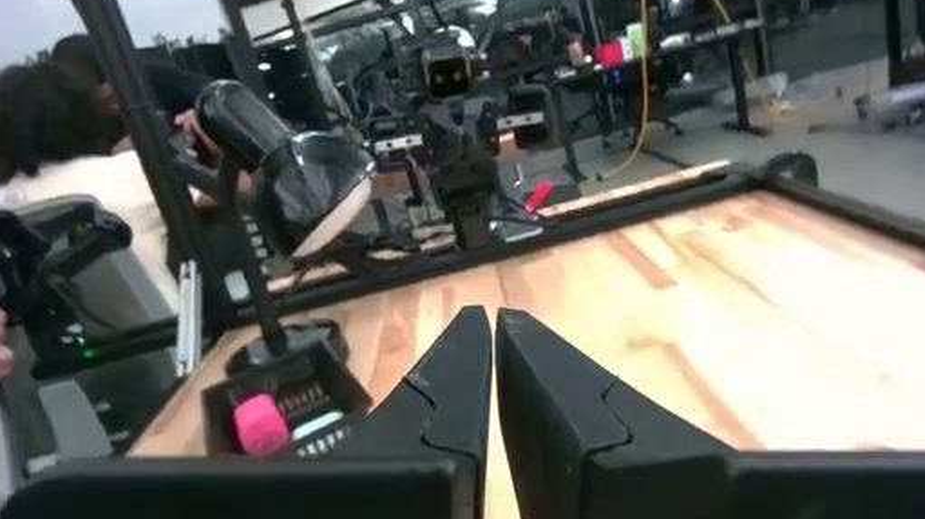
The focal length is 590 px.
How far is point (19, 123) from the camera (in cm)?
127.3
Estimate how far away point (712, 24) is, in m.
4.402
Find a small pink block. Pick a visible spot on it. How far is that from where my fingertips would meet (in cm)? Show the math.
Where the fingertips would meet: pixel (502, 335), depth ≈ 10.9 cm
Small pink block: pixel (261, 424), depth ≈ 45.9 cm
Forward = object depth - fingertip depth = 45.9 - 10.9 = 35.0 cm
Right of the fingertips ≈ -15.4 cm
Down from the fingertips ≈ 12.9 cm
Total distance = √(forward² + right² + down²) = √(35.0² + (-15.4)² + 12.9²) = 40.4 cm
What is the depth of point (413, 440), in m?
0.061
